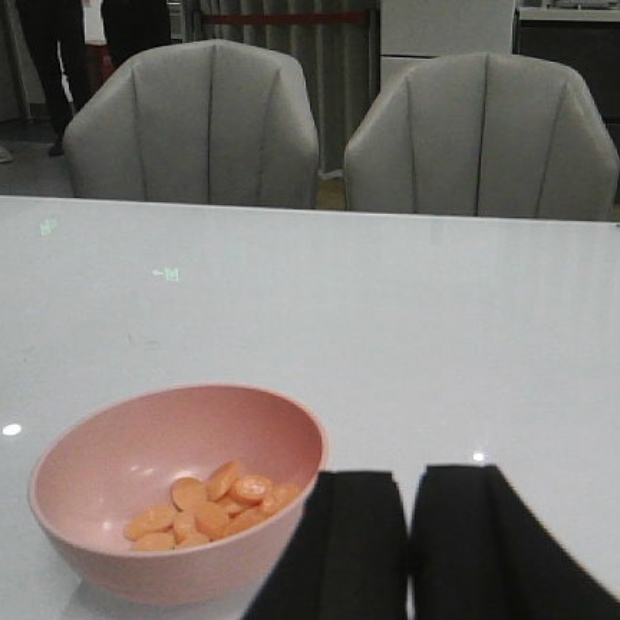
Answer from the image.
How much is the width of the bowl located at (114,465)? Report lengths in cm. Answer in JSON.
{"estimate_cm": 12.6}
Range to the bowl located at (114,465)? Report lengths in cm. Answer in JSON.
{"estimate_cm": 37.0}
